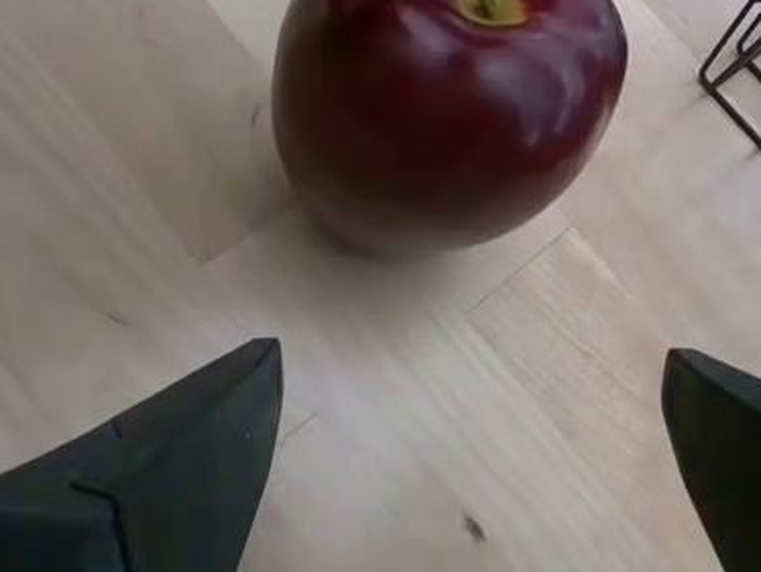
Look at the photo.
* **pre-approach fingertip alignment for the dark red apple (inches):** left: 0 / up: 2
* **measured depth of the dark red apple (inches):** 4
